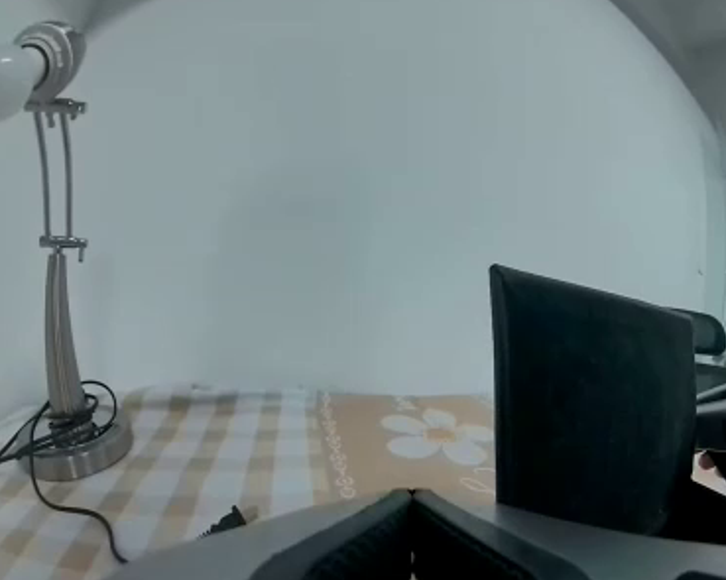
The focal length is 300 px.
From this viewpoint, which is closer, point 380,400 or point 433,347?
point 380,400

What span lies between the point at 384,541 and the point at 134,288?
558mm

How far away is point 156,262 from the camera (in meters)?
0.465

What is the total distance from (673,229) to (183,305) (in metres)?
1.587

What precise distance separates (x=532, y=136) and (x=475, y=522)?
0.825m

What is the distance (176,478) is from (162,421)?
0.154m

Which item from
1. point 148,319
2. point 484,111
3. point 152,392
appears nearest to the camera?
point 152,392

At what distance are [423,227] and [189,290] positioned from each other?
0.434 metres

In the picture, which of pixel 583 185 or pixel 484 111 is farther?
pixel 583 185

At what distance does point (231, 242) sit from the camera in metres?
0.494

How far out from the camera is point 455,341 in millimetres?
588

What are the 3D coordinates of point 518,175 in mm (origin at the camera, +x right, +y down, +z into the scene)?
(349, -278, 627)

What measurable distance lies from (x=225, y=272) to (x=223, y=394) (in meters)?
0.202

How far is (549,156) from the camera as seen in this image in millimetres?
654

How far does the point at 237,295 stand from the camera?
496 mm

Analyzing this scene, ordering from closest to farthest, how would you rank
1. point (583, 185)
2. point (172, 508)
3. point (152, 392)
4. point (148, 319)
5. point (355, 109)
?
point (172, 508) → point (152, 392) → point (148, 319) → point (355, 109) → point (583, 185)

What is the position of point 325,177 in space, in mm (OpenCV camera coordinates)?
(-68, -200, 530)

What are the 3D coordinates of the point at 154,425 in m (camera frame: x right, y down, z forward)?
(-0.308, 0.180, 0.361)

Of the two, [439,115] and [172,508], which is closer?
[172,508]

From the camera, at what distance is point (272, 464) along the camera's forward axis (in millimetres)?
301

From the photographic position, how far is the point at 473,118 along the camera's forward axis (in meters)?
0.600

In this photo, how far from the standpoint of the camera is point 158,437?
331 mm

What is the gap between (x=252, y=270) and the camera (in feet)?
1.650
